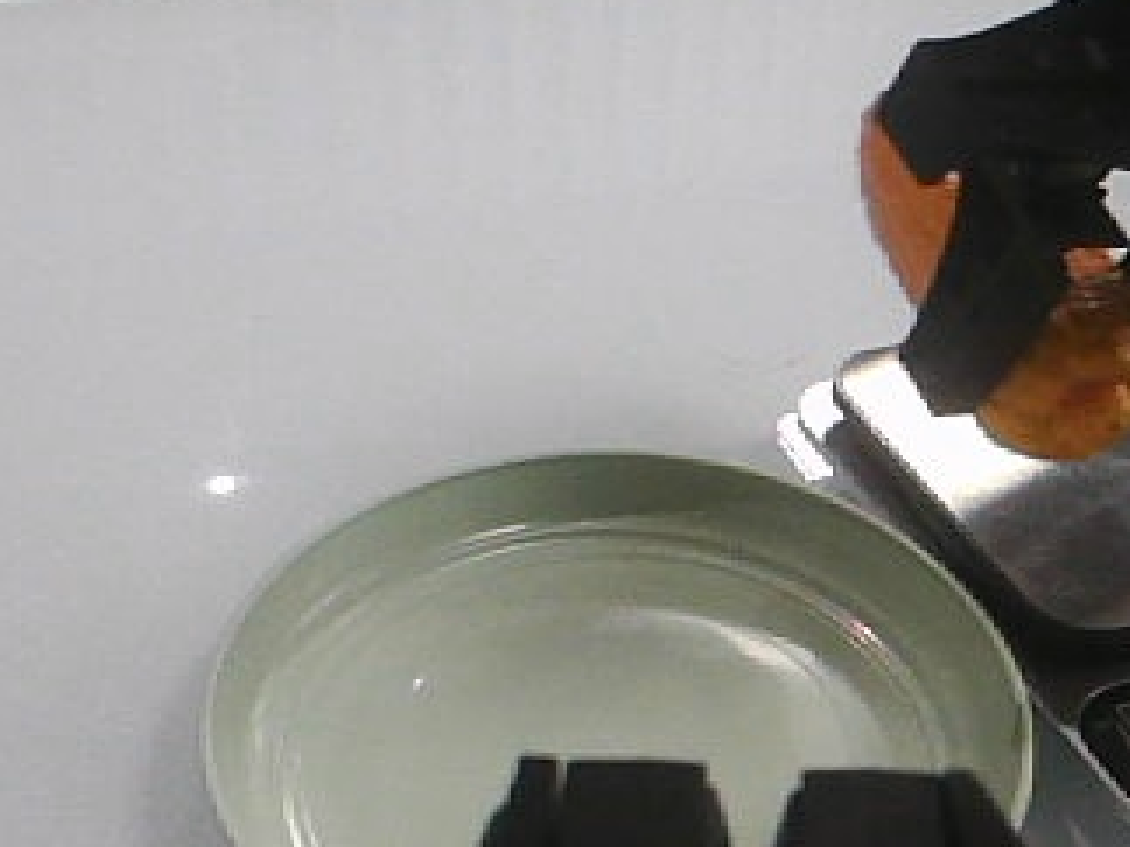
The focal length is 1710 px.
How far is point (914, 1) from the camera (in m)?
0.906
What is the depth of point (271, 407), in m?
0.554
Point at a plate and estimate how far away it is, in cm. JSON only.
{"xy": [558, 603], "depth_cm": 46.9}
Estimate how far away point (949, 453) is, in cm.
49.2
